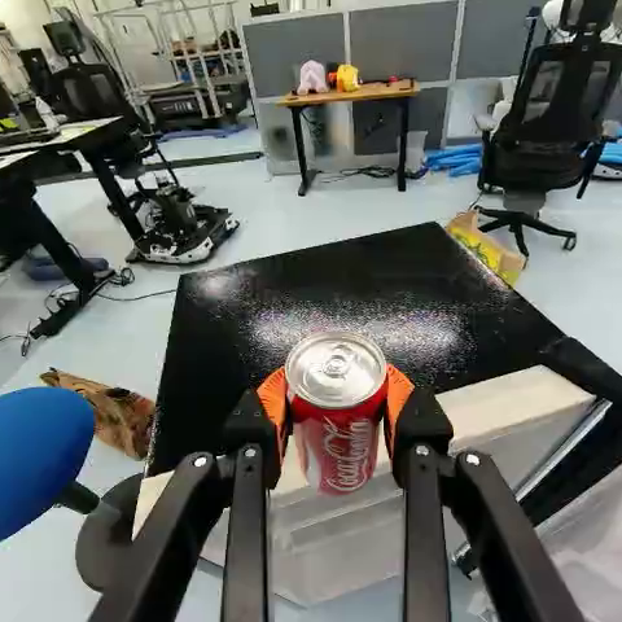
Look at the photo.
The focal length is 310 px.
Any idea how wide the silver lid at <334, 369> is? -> around 5.5 centimeters
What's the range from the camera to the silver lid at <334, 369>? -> around 17.0 centimeters
